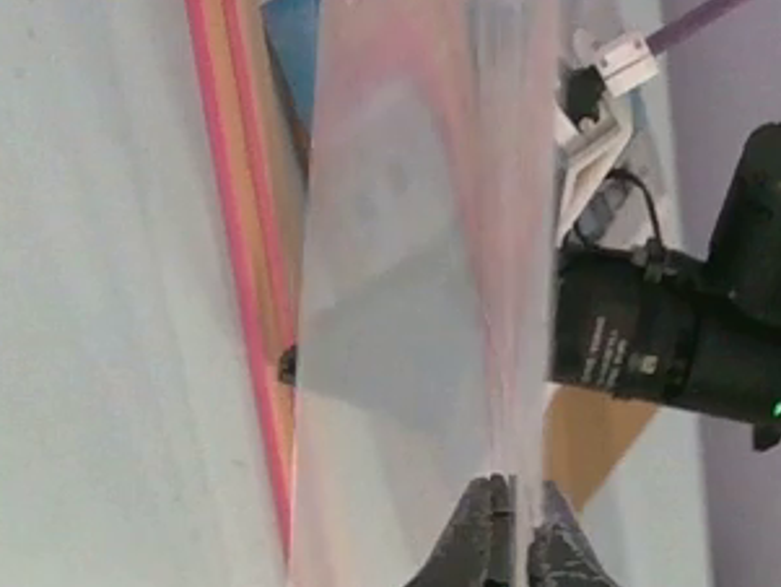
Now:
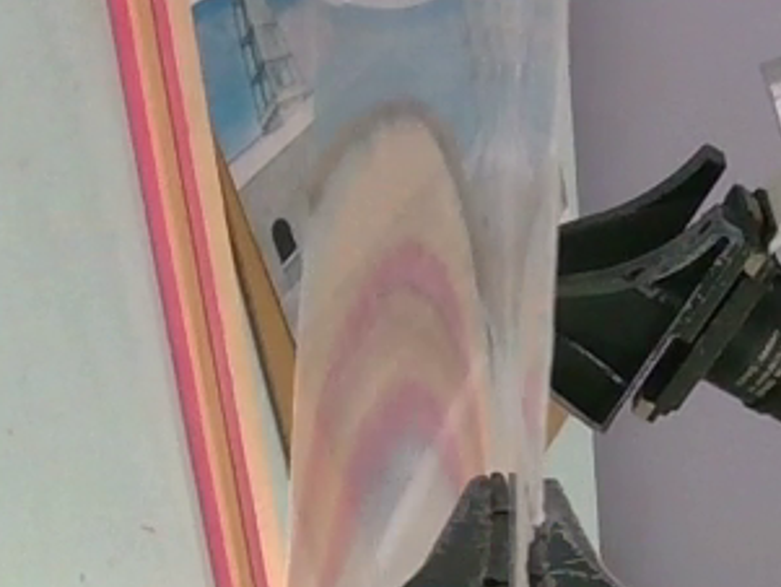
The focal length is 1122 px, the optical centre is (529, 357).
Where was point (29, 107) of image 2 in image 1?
[124, 86]
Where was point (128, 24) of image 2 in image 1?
[210, 14]
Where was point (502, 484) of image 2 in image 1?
on the gripper
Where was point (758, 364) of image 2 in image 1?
moved
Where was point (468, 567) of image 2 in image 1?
on the gripper
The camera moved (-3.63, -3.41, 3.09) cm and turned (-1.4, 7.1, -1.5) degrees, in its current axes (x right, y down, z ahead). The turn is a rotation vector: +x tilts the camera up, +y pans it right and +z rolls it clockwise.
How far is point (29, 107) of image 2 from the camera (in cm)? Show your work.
In image 1: (124, 86)
Lens distortion: small
With the camera's turn undone = (124, 86) rotated by (1.4, -7.1, 1.5) degrees = (-36, 28)
Shift in y = 28 − 107 = -79 px
Pixels from centre = 28 − 357 = -329 px
Depth = (focal length × move down − pixels from centre × move ahead) / shift = (1122 × (-3.41) − (-329) × 3.09) / (-79) = (-3826.02 − (-1016.61)) / (-79) = -2809.41 / (-79) = 35.6 cm
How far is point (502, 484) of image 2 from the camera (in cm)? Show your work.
In image 1: it moves with the camera, so can't triangulate
Depth by eye ≈ 13.9 cm
